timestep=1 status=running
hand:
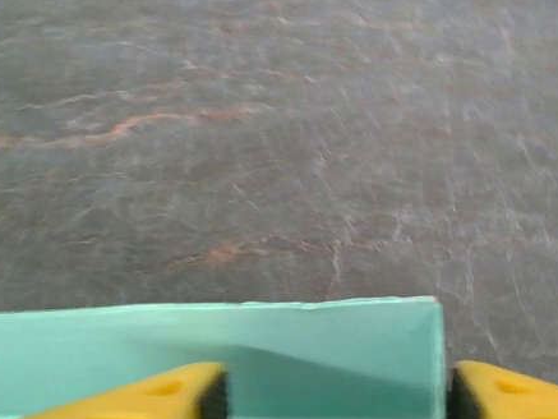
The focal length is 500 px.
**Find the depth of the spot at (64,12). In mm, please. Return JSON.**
{"estimate_mm": 392}

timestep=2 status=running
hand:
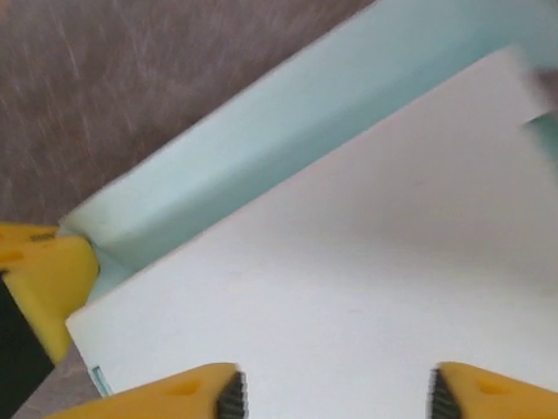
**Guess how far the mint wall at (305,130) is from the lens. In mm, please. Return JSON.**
{"estimate_mm": 172}

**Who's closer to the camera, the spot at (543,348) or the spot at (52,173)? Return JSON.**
{"estimate": "spot at (543,348)"}

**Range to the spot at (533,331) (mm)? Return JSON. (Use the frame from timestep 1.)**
{"estimate_mm": 233}

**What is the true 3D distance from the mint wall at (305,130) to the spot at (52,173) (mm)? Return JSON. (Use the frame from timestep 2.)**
{"estimate_mm": 115}

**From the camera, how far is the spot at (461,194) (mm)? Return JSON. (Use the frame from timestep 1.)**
{"estimate_mm": 280}

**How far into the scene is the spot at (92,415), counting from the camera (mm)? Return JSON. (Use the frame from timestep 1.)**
{"estimate_mm": 74}

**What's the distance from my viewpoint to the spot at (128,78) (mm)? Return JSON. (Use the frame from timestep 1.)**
{"estimate_mm": 347}

